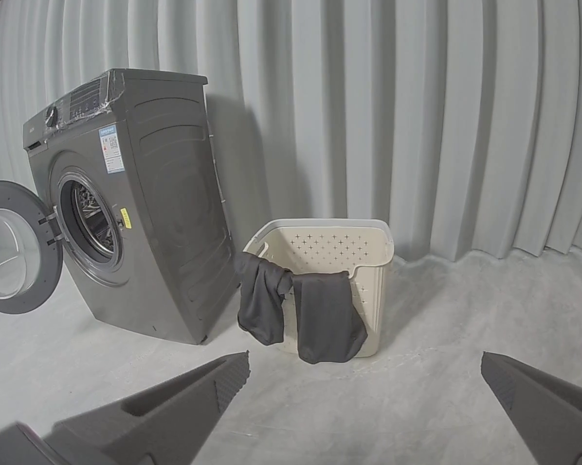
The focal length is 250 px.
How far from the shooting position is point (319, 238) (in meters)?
0.812

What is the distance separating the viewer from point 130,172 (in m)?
0.579

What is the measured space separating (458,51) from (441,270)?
3.049ft

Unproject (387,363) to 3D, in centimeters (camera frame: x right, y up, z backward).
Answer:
(26.5, -39.1, -65.6)

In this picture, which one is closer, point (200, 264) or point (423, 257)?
point (200, 264)

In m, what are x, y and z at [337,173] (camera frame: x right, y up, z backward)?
(0.184, 0.241, -0.994)

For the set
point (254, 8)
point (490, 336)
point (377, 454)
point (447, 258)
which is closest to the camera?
point (377, 454)

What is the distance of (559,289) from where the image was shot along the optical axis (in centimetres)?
67.4

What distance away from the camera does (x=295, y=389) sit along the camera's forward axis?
0.645 metres

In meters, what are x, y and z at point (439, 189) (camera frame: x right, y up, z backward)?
(0.623, 0.187, -0.943)

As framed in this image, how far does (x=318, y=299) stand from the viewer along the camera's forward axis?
1.870 feet

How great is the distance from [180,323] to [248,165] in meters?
0.682

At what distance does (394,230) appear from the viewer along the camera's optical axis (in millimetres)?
1062

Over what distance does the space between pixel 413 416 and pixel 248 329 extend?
18.55 inches

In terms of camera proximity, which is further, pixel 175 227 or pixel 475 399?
pixel 175 227

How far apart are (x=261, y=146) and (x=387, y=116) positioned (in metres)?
0.503

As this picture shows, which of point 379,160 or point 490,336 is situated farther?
point 379,160

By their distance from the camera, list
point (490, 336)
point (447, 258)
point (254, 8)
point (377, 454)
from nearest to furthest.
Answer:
point (377, 454) → point (490, 336) → point (254, 8) → point (447, 258)

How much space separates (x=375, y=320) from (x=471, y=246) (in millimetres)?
791

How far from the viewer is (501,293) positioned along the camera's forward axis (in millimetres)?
767

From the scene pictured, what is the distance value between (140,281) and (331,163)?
2.531 feet

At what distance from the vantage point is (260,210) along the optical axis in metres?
1.186

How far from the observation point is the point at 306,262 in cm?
86.6
